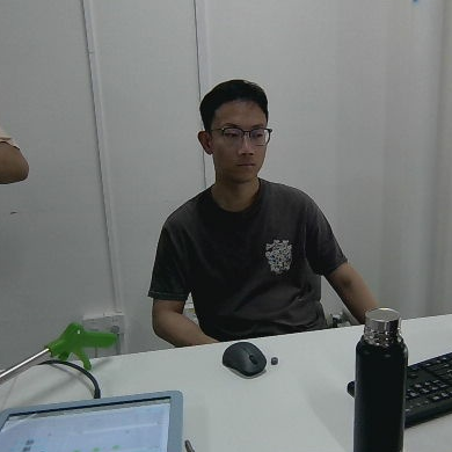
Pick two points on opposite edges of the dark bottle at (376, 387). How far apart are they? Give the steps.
Physical size ≈ 6.7 cm
Endpoints: (354, 387), (404, 389)
Size in pixels = sqrt((404 - 354)^2 + (389 - 387)^2) = 50 px
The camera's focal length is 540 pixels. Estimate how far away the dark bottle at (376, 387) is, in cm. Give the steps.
Distance = focal length * physical size / size in pixels = 540 * 6.7 / 50 = 72.4 cm
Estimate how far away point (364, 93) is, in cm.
237.0
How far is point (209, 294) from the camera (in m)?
1.504
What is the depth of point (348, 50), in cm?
230.7
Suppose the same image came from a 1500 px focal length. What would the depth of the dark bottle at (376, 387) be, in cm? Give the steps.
Distance = focal length * physical size / size in pixels = 1500 * 6.7 / 50 = 201.0 cm
